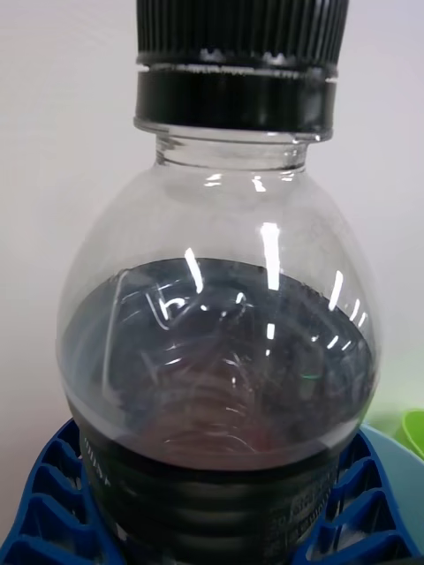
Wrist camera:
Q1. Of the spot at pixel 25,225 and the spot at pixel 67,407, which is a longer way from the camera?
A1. spot at pixel 67,407

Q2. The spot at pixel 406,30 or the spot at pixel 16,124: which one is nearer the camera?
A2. spot at pixel 16,124

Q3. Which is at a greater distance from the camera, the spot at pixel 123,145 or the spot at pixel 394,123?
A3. spot at pixel 394,123

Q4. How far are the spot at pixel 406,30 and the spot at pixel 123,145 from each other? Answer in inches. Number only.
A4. 8.5

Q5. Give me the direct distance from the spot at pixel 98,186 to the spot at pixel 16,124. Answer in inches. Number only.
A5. 2.0

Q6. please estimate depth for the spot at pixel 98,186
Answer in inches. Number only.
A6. 8.2

